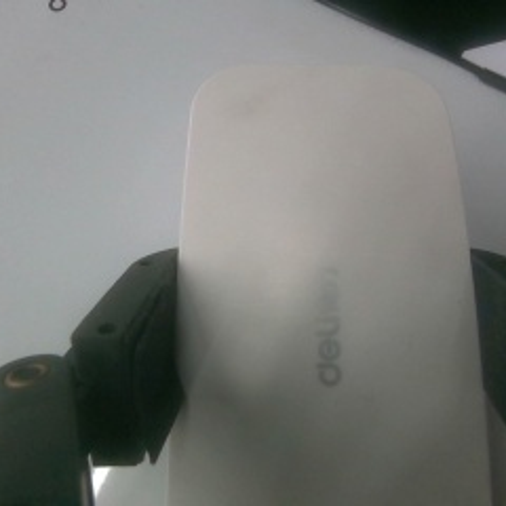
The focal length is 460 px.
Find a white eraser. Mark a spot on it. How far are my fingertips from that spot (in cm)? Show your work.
Where the fingertips would meet: pixel (317, 283), depth ≈ 11.4 cm
White eraser: pixel (332, 416), depth ≈ 8.4 cm
Ahead = object depth - fingertip depth = 8.4 - 11.4 = -3.0 cm
Right of the fingertips ≈ 0.0 cm
Down from the fingertips ≈ 2.3 cm
Total distance = √(ahead² + right² + down²) = √((-3.0)² + 0.0² + 2.3²) = 3.8 cm
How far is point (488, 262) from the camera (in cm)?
9.0
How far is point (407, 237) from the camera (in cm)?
9.4
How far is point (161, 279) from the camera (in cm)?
8.6
